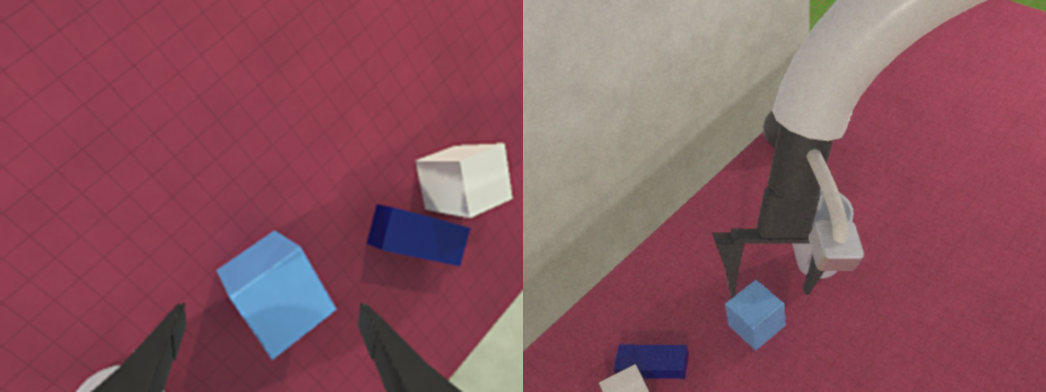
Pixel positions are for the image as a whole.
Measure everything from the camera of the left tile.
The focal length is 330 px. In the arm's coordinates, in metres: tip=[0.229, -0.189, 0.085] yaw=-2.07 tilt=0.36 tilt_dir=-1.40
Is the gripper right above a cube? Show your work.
Cube: pixel (276, 291)
Where the gripper would land: (258, 294)
Error right in the picture ≈ 0.010 m
Error up in the picture ≈ 0.000 m
Picture right, in the arm's axes = (cos(yaw), sin(yaw)) = (cos(-2.07), sin(-2.07)) = (-0.479, -0.878)
Picture up, in the arm's axes = (-sin(yaw), cos(yaw)) = (0.878, -0.479)
Move = error right · picture right + error up · picture up = 0.010 · (-0.479, -0.878) + 0.000 · (0.878, -0.479) = (-0.005, -0.009) m
New position = tip + move = (0.229, -0.189) + (-0.005, -0.009) = (0.224, -0.198) m
Length of the move = √((-0.005)² + (-0.009)²) = 0.010 m
Lined up (within 0.02 m)? 0.010 < 0.02, so yes
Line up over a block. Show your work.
Block: pixel (417, 235)
Where the gripper would land: (258, 294)
Error right in the picture ≈ 0.134 m
Error up in the picture ≈ 0.020 m
Picture right, in the arm's axes = (cos(yaw), sin(yaw)) = (cos(-2.07), sin(-2.07)) = (-0.479, -0.878)
Picture up, in the arm's axes = (-sin(yaw), cos(yaw)) = (0.878, -0.479)
Move = error right · picture right + error up · picture up = 0.134 · (-0.479, -0.878) + 0.020 · (0.878, -0.479) = (-0.047, -0.127) m
New position = tip + move = (0.229, -0.189) + (-0.047, -0.127) = (0.182, -0.316) m
Length of the move = √((-0.047)² + (-0.127)²) = 0.135 m
Lined up to begin with (within 0.02 m)? 0.135 ≥ 0.02, so no
